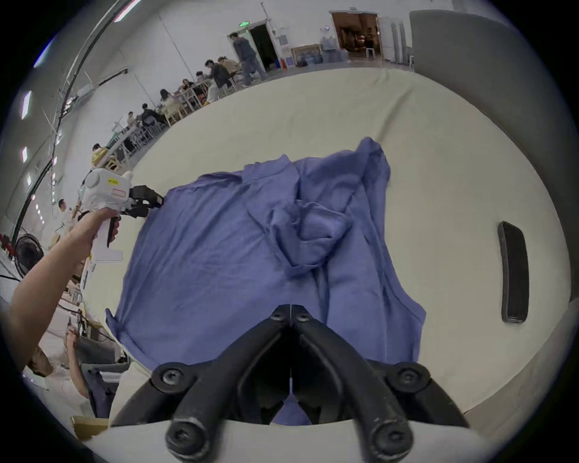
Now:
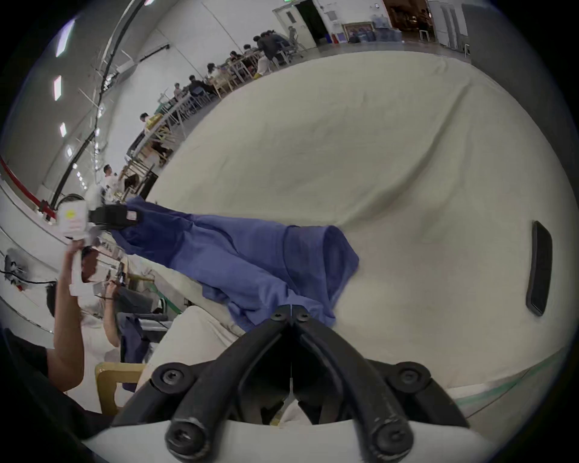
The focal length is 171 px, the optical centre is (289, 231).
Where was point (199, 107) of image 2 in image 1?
[150, 137]
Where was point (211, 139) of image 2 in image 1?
[146, 177]
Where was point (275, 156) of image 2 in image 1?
[192, 199]
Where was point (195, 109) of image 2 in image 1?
[146, 140]
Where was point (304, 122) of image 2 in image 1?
[224, 156]
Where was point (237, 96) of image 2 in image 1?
[177, 128]
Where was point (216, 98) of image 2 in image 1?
[166, 127]
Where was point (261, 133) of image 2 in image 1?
[185, 171]
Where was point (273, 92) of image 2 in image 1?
[206, 123]
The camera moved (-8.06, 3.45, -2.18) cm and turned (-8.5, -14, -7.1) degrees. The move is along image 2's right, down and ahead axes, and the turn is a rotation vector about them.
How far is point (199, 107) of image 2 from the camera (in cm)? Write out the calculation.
Match in image 1: (150, 137)
Lens distortion: too large to triangulate
Depth ≈ 495.9 cm
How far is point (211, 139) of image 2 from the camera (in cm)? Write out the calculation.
Match in image 1: (146, 177)
Lens distortion: too large to triangulate
Depth ≈ 65.7 cm
